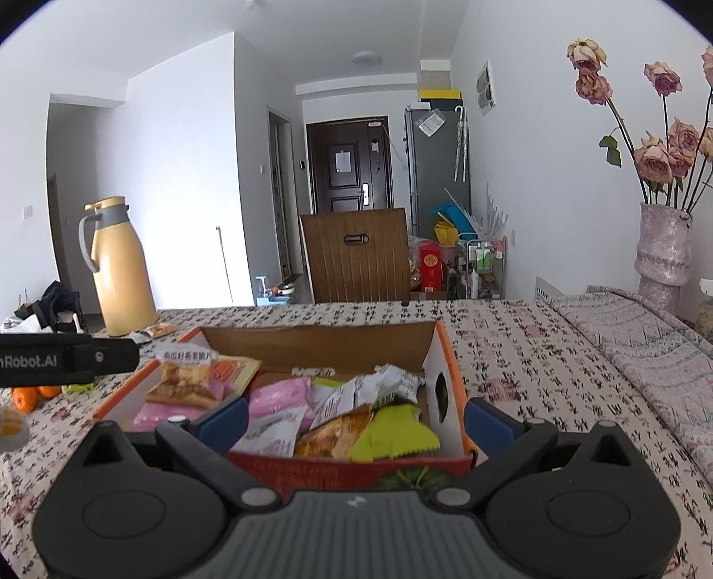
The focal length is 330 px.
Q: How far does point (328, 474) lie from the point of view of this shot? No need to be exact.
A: 20 cm
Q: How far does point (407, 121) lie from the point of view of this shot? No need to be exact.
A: 259 cm
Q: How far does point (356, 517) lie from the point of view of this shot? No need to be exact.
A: 5 cm
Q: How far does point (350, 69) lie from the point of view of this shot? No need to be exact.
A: 330 cm
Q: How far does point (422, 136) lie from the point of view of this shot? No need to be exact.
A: 262 cm
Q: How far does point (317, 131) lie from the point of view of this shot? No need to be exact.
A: 419 cm
